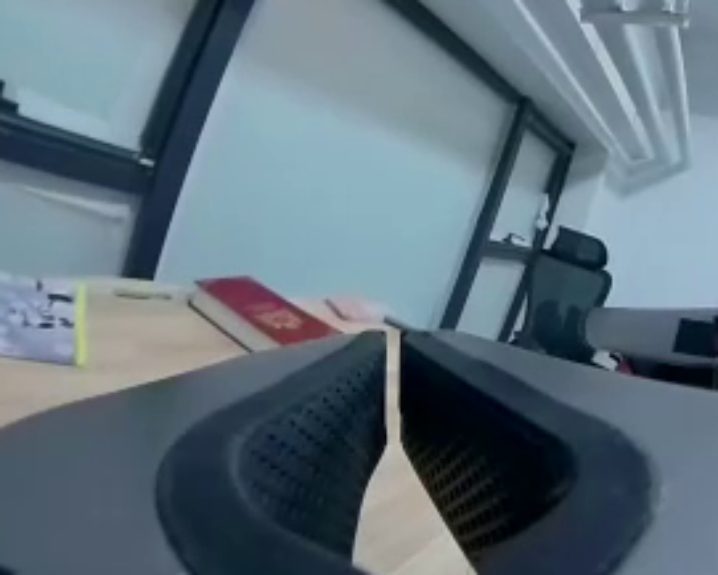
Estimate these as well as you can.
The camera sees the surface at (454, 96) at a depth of 1.70 metres.
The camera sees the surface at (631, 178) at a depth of 3.11 metres.
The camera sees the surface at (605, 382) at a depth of 0.08 metres.
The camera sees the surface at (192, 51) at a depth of 0.89 metres.
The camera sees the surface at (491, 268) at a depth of 2.62 metres.
